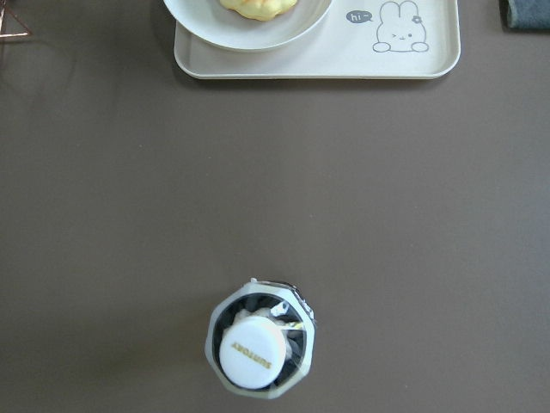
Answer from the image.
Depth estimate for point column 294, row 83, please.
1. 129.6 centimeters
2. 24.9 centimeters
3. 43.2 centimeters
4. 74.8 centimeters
3
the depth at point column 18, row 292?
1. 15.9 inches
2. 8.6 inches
1
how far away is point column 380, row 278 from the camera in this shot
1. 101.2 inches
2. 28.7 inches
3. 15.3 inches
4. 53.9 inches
3
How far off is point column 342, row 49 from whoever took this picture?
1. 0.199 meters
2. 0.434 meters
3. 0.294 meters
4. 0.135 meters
2
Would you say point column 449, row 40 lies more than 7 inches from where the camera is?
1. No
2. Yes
2
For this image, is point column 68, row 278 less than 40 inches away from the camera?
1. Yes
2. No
1
